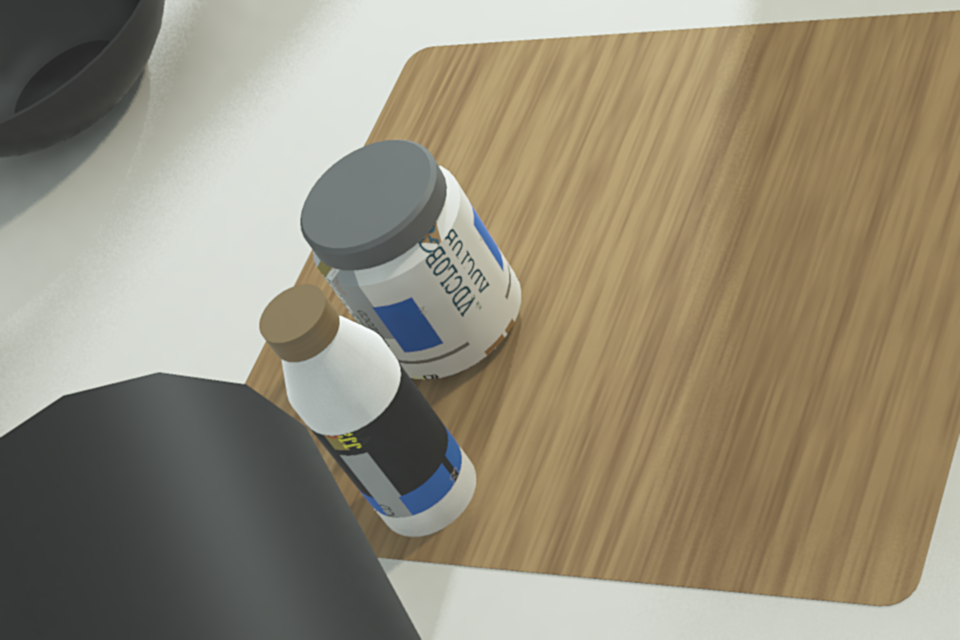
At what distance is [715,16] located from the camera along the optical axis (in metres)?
1.015

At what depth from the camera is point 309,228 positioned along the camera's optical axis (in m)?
0.888

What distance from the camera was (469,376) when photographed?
3.033 ft

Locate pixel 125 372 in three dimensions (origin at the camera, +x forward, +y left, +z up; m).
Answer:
(1.033, 0.182, -0.027)

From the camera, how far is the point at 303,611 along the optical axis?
416mm

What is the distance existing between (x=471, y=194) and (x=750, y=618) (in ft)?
1.019

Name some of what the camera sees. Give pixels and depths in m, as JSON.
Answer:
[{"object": "jar", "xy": [411, 257], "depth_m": 0.874}]

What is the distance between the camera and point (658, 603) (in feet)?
2.621

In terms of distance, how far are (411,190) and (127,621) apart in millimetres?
480

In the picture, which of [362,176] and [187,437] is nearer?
[187,437]

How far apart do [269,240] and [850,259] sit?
0.326 meters

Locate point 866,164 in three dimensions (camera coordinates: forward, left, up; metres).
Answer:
(0.904, -0.174, 0.070)

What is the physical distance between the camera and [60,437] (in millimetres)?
458

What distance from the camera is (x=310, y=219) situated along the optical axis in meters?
0.892

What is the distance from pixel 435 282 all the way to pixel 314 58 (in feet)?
0.981

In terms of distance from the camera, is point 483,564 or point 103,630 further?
point 483,564

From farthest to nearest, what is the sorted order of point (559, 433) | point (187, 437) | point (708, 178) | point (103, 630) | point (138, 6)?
1. point (138, 6)
2. point (708, 178)
3. point (559, 433)
4. point (187, 437)
5. point (103, 630)

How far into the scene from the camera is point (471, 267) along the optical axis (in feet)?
2.936
